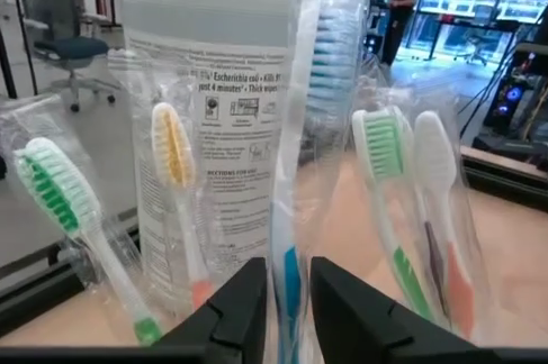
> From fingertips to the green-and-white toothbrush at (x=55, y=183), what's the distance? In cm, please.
6.8
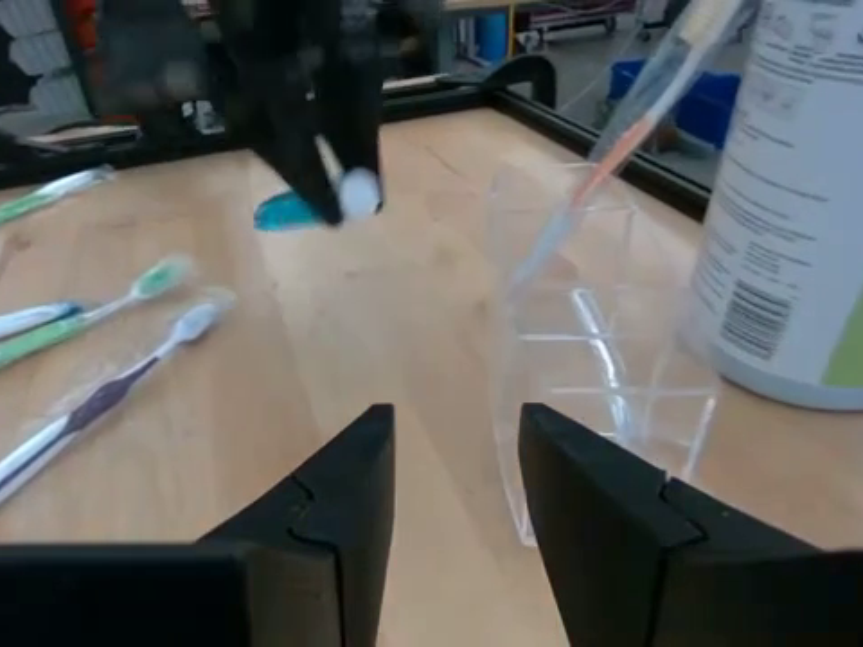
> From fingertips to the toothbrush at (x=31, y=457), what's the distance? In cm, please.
24.1
